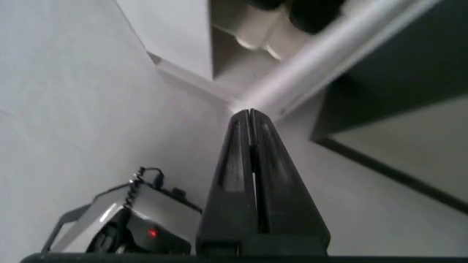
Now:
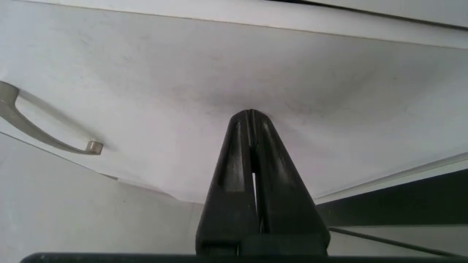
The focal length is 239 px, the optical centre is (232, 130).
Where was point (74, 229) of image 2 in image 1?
[116, 96]
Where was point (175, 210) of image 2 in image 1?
[200, 101]
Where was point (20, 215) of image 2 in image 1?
[73, 76]
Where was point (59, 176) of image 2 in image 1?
[106, 51]
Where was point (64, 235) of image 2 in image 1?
[108, 99]
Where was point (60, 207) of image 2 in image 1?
[106, 77]
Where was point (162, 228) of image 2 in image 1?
[187, 112]
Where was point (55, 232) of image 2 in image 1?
[101, 95]
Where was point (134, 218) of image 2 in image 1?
[165, 100]
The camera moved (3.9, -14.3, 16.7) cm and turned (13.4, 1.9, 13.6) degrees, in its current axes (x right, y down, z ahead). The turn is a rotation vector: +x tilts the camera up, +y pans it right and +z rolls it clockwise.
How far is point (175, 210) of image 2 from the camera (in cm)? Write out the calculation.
Match in image 1: (200, 101)
Lens distortion: small
Without the rotation = (200, 101) rotated by (-13.4, -1.9, -13.6) degrees = (193, 166)
Shift in y = 166 - 210 = -44 px
Pixels from centre = 166 - 130 = 36 px
Depth = (focal length · move down - pixels from centre · move ahead) / shift = (239 · (-14.3) - 36 · 16.7) / (-44) = (-3417.7 - 601.2) / (-44) = -4018.9 / (-44) = 91.3 cm
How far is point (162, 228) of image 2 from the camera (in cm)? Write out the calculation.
Match in image 1: (187, 112)
Lens distortion: small
Without the rotation = (187, 112) rotated by (-13.4, -1.9, -13.6) degrees = (182, 180)
Shift in y = 180 - 228 = -48 px
Pixels from centre = 180 - 130 = 50 px
Depth = (focal length · move down - pixels from centre · move ahead) / shift = (239 · (-14.3) - 50 · 16.7) / (-48) = (-3417.7 - 835) / (-48) = -4252.7 / (-48) = 88.6 cm
